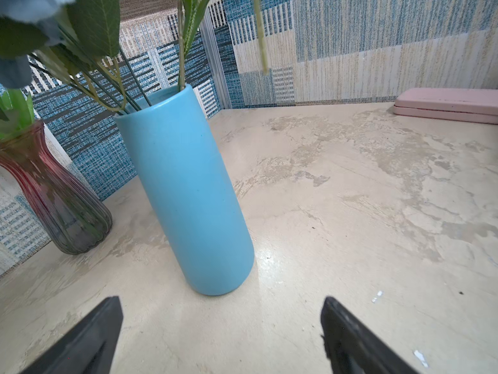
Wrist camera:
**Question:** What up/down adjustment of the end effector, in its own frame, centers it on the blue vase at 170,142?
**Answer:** up: 3.9 cm

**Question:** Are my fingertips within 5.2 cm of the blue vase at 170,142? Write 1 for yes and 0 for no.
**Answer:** 0

